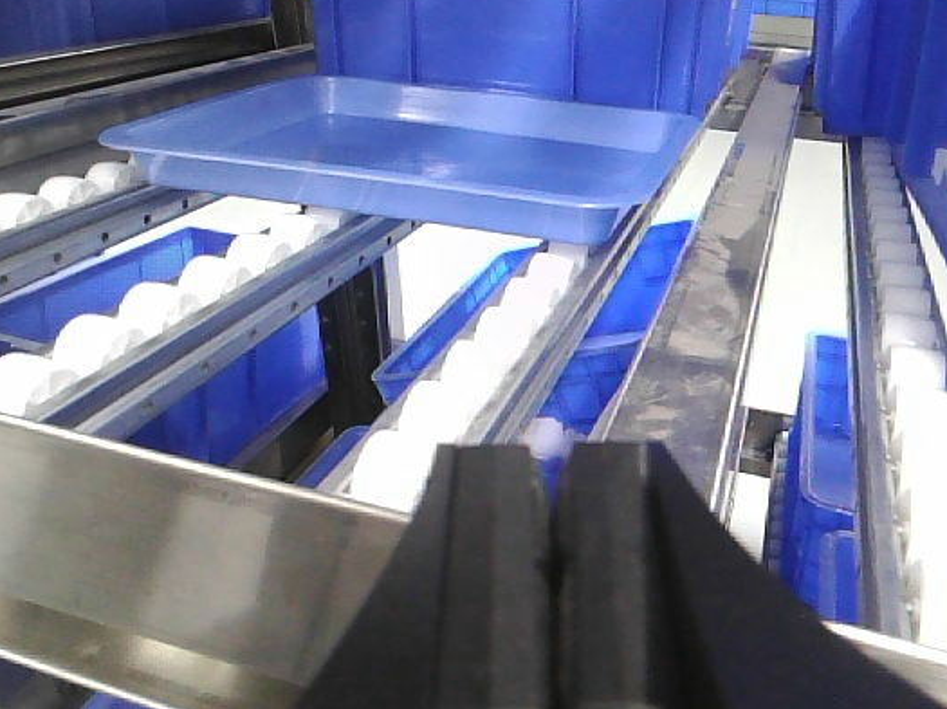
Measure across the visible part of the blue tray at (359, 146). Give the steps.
Real span ≈ 32.8 cm
Endpoints: (140, 121), (659, 182)
Span in the image = √((659 - 140)² + (182 - 121)²) = 523 px
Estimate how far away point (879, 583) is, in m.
0.259
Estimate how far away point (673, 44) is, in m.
0.670
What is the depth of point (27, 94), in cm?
69.0
